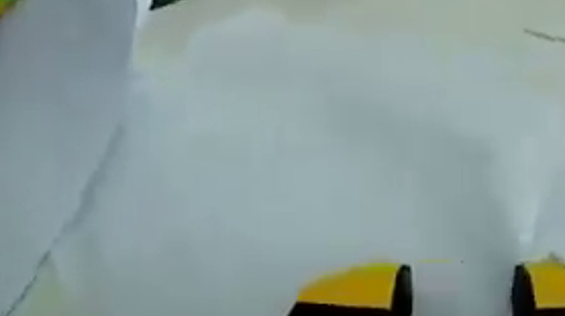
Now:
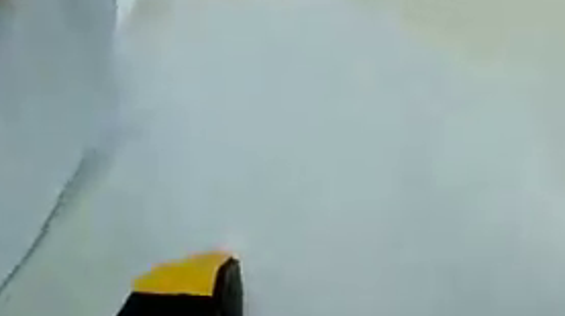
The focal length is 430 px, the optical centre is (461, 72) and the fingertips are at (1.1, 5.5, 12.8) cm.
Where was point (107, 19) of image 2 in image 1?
[122, 30]
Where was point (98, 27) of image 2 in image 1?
[111, 40]
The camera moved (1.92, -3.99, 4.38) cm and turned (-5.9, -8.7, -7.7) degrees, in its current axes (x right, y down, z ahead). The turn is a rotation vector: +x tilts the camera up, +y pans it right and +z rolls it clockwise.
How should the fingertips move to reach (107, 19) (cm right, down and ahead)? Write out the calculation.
Same point in image 1: (122, 30)
Lens distortion: too large to triangulate
Depth by eye ≈ 13.8 cm
Right of the camera ≈ -15.3 cm
Down from the camera ≈ -2.3 cm
From the fingertips = (right, down, depth) - fingertips = (-15.3, -2.3, 13.8) - (1.1, 5.5, 12.8) = (-16.4, -7.8, 1.0) cm
Would closing now pinch that exact spot? no
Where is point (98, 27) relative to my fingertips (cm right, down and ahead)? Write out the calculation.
Same point in image 1: (111, 40)
Lens distortion: too large to triangulate
Depth by eye ≈ 13.6 cm
Right of the camera ≈ -15.7 cm
Down from the camera ≈ -2.0 cm
From the fingertips = (right, down, depth) - fingertips = (-15.7, -2.0, 13.6) - (1.1, 5.5, 12.8) = (-16.8, -7.5, 0.8) cm
Would closing now pinch that exact spot? no
